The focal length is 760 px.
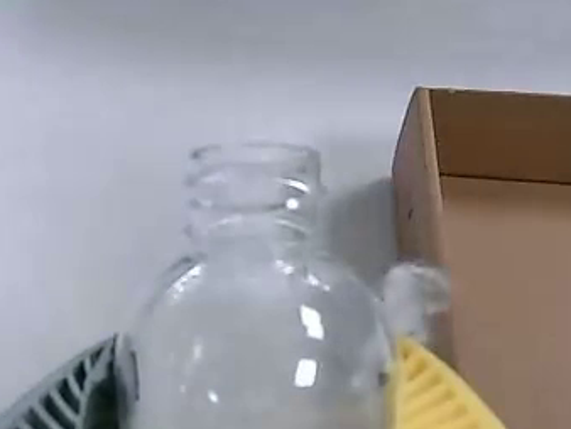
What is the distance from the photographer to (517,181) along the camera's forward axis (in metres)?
0.367

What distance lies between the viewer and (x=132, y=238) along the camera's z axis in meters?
0.322

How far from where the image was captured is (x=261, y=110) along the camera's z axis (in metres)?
0.382

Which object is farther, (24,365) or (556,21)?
(556,21)

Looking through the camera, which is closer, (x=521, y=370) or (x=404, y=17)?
(x=521, y=370)

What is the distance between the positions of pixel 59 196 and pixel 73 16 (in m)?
0.134

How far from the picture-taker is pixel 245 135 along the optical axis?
37.0 centimetres

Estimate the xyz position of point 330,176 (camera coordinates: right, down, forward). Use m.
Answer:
(0.021, -0.018, 0.358)

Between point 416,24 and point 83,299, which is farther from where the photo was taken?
point 416,24

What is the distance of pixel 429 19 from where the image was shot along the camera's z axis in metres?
0.436

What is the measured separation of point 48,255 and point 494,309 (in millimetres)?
186

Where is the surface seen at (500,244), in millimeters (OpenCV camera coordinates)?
(93, 13, 342)

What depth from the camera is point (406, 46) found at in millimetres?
421

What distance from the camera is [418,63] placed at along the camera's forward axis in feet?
1.353

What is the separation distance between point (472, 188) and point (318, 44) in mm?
118

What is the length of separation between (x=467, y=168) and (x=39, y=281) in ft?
0.651

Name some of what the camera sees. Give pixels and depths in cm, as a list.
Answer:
- brown cardboard box (563, 276): 33.4 cm

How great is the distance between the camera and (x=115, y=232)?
32.4 cm
